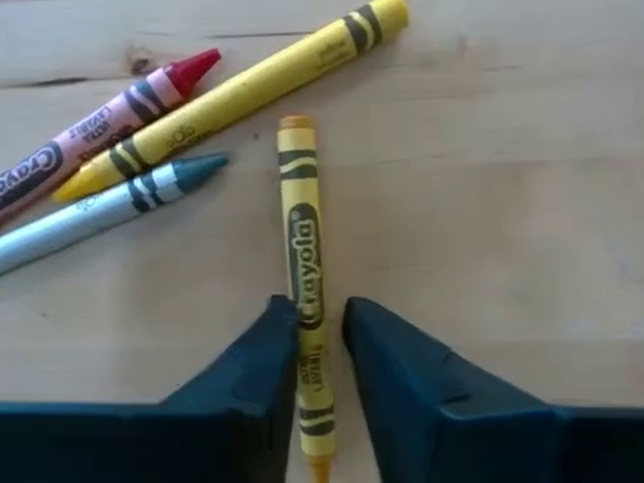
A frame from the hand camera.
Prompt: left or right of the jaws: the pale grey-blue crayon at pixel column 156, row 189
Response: left

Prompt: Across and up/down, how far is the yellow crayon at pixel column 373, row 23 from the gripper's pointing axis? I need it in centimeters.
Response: right: 0.8 and up: 6.8

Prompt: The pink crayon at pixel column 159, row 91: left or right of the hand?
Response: left

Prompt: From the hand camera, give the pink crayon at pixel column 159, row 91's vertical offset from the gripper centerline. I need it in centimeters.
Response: up: 5.4

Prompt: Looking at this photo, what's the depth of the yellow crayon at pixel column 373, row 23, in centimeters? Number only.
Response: 9.4

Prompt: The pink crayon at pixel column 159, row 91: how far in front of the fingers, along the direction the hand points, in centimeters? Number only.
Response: 0.6

